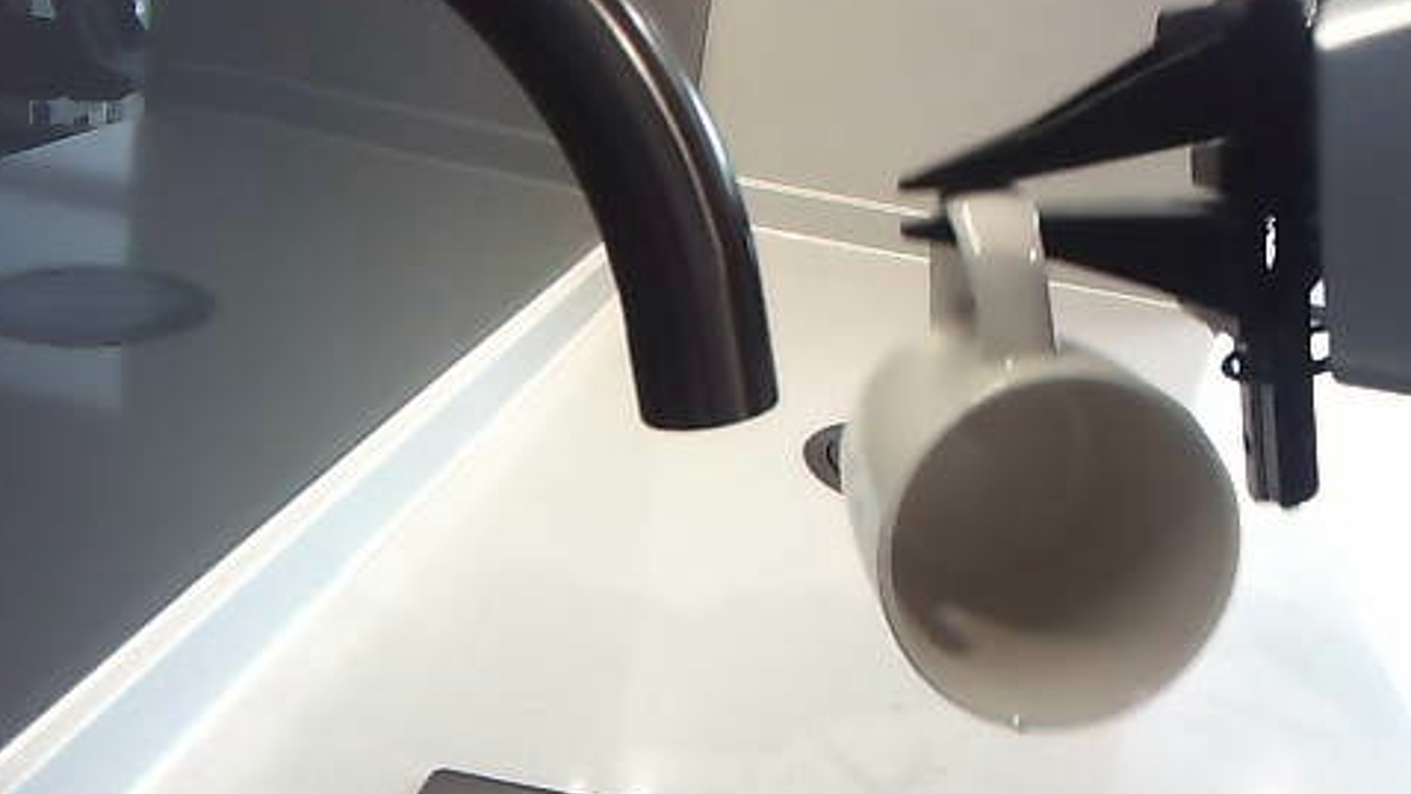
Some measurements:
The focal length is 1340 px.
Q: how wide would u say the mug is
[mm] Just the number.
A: 79
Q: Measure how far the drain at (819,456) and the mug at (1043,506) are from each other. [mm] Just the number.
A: 603
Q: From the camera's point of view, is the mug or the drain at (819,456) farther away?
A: drain
